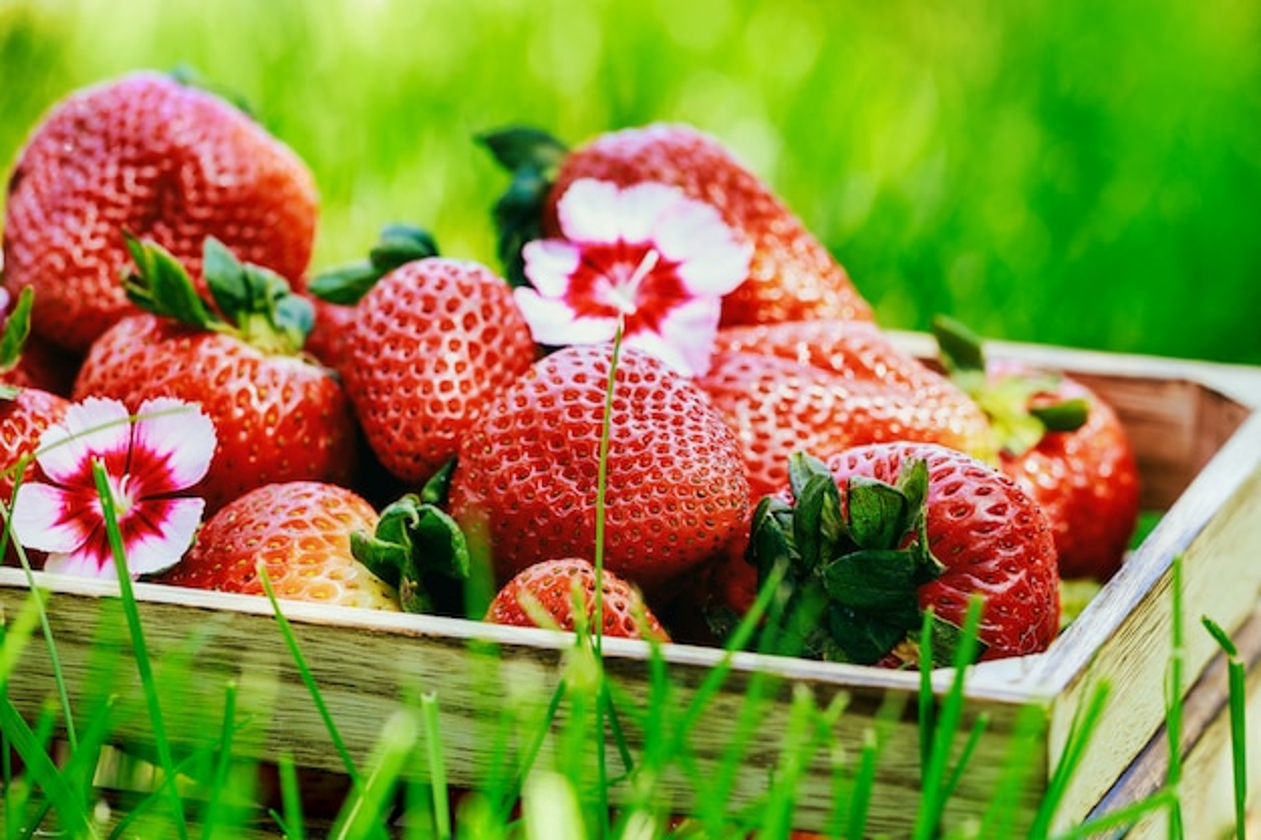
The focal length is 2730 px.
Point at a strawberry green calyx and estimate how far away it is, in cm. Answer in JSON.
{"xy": [849, 565], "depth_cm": 28.7}
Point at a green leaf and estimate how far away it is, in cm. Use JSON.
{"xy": [373, 266], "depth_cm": 35.0}
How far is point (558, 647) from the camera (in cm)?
27.5
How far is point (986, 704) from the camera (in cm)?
26.8
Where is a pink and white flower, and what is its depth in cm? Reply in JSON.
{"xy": [633, 272], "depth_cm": 34.3}
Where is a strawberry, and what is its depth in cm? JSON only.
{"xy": [695, 176], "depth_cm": 36.7}
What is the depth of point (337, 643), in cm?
28.1
